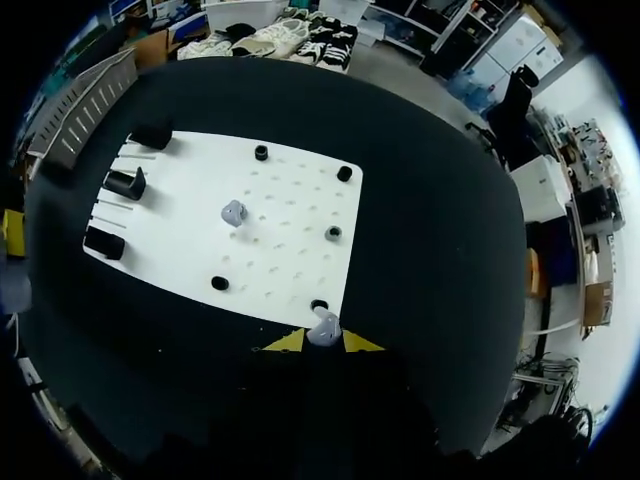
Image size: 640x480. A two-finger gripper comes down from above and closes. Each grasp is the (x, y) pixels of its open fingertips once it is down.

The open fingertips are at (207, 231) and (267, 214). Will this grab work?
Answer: Yes

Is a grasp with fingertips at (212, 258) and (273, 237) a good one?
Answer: No

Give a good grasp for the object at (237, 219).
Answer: [[215, 226], [258, 218]]

